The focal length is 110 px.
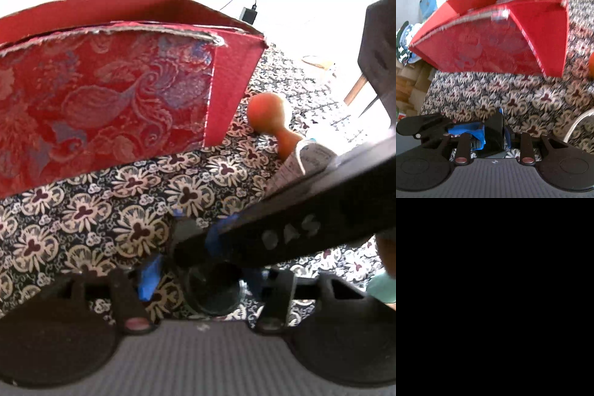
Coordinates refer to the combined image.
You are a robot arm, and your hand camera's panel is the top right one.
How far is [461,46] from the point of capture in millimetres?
144

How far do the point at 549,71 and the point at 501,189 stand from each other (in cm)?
15.5

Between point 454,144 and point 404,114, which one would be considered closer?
point 454,144

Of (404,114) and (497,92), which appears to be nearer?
(497,92)

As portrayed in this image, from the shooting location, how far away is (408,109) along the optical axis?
1651 mm

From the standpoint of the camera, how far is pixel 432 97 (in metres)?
0.274

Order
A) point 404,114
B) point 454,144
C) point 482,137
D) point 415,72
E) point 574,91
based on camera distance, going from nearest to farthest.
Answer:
point 454,144, point 482,137, point 574,91, point 415,72, point 404,114

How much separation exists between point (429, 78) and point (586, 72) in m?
1.337

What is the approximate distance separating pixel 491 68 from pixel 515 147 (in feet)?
0.466

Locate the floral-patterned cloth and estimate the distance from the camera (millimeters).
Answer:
[526,97], 169 millimeters

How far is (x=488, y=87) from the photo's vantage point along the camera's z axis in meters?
0.205

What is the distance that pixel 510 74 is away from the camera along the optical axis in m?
0.194

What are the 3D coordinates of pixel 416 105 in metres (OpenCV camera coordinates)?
(-1.402, 0.118, 1.683)

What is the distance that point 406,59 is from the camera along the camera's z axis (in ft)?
1.841

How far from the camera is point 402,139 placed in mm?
99

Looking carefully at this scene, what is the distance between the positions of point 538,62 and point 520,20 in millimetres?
68

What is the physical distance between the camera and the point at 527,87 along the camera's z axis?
17.3 centimetres

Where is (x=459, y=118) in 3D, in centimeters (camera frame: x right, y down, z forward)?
(-6.9, 3.7, 21.2)
